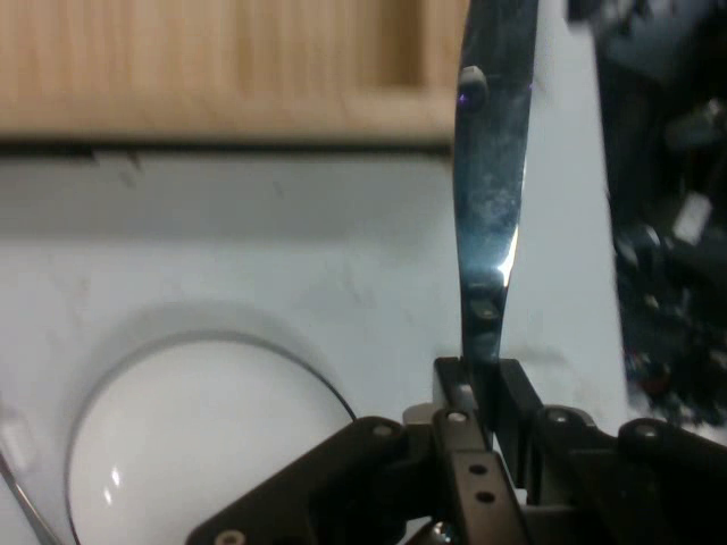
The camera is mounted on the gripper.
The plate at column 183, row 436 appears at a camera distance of 16.3 inches.
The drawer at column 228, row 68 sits 15.7 inches from the camera.
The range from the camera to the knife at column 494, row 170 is 6.4 inches.
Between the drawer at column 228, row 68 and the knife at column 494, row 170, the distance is 10.9 inches.
